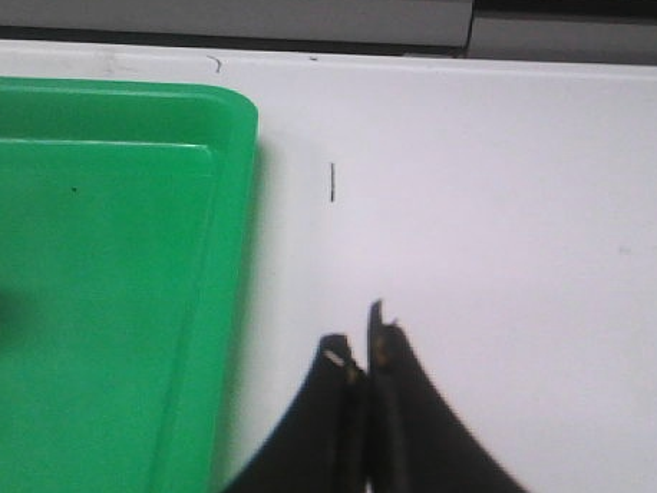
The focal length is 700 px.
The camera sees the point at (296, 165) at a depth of 40.3 centimeters.
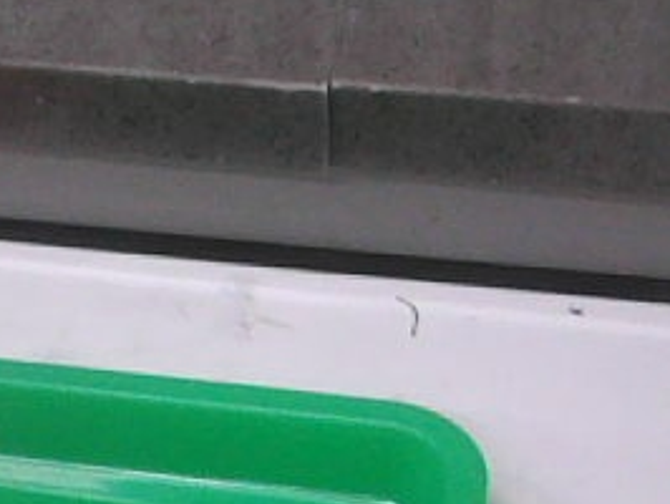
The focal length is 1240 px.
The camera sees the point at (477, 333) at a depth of 52.2 centimeters.
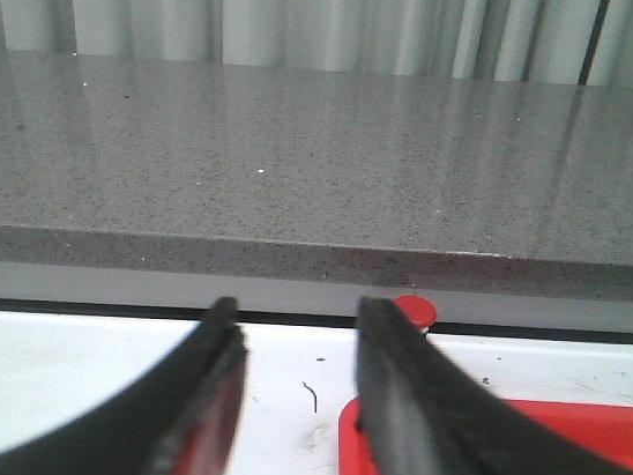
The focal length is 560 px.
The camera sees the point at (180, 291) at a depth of 55.2 centimeters.
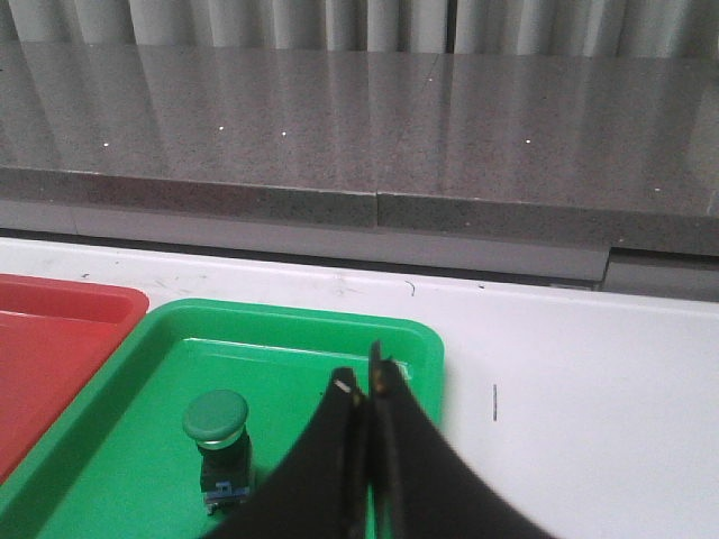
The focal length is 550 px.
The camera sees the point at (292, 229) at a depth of 59.0 centimeters.
